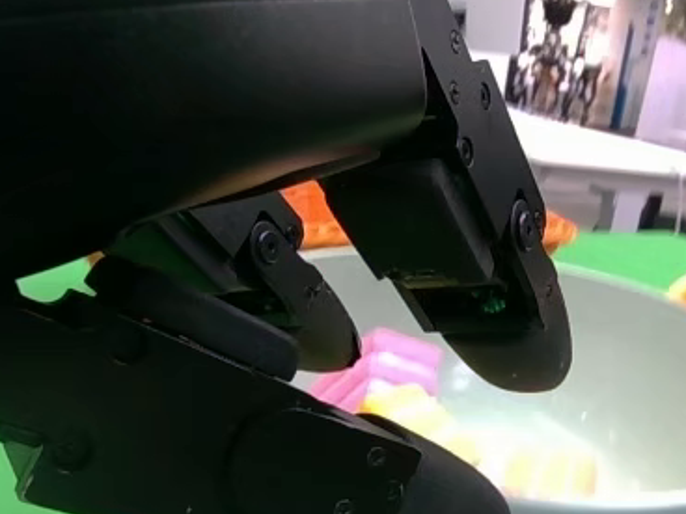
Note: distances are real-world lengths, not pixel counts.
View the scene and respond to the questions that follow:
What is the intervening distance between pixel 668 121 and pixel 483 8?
493.7 centimetres

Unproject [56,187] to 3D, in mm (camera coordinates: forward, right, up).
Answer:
(65, -24, 6)

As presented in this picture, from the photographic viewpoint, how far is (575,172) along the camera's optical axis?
1232 millimetres

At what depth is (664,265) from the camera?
71.3 centimetres

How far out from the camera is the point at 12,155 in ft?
0.205

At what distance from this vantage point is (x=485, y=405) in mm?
302

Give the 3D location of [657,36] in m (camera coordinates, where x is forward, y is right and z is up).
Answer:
(5.566, 2.452, 1.736)

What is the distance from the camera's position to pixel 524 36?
1354 mm

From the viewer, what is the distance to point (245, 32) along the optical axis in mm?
72

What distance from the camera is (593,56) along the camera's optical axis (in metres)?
5.551

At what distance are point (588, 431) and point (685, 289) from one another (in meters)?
0.107

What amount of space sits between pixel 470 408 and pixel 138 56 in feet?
0.843

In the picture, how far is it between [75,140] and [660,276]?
69.2 cm

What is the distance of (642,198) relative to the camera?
1.310 metres

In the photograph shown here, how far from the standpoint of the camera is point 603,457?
10.65 inches

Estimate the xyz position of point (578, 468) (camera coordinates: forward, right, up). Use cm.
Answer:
(25.4, 8.6, -7.7)
